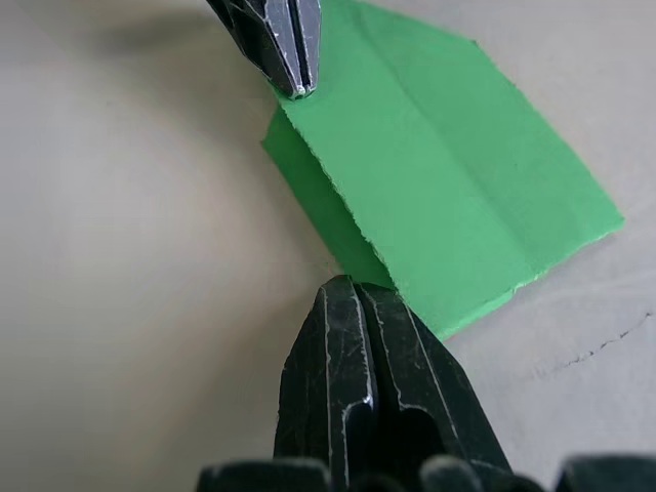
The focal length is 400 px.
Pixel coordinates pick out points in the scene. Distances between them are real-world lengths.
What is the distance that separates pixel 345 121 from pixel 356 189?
22mm

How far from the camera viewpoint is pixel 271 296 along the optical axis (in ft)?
0.339

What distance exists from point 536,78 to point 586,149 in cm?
3.3

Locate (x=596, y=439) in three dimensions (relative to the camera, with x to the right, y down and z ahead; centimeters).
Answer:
(6.5, 4.8, 9.7)

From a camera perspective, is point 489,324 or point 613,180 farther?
point 613,180

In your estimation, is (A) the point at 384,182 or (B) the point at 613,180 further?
(B) the point at 613,180

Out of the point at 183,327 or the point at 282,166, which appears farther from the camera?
the point at 282,166

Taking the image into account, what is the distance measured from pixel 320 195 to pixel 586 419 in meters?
0.089

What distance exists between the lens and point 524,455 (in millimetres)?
93

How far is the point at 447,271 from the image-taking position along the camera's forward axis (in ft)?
0.311

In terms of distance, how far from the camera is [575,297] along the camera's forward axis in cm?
11.3

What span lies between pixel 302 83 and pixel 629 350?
0.372ft

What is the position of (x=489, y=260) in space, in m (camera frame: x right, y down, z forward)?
(0.039, 0.004, 0.098)

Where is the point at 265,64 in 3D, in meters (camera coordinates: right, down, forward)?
(-0.017, -0.047, 0.105)

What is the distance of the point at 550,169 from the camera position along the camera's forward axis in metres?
0.115

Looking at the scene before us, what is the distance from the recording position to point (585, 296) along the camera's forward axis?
0.113m

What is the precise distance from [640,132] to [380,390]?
143 mm

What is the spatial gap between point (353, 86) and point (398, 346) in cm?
7.9

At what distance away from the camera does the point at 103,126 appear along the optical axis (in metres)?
0.121

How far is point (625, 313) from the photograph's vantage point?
11.2cm

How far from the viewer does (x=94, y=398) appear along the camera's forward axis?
0.090m
